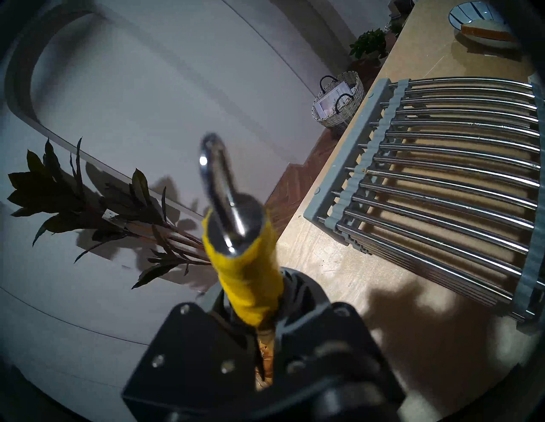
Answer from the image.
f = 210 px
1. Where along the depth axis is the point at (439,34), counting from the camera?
0.30 meters
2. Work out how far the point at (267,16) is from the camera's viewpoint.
1.41 meters
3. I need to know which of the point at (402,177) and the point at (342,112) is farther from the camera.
The point at (342,112)
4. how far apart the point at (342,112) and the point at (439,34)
0.89 meters
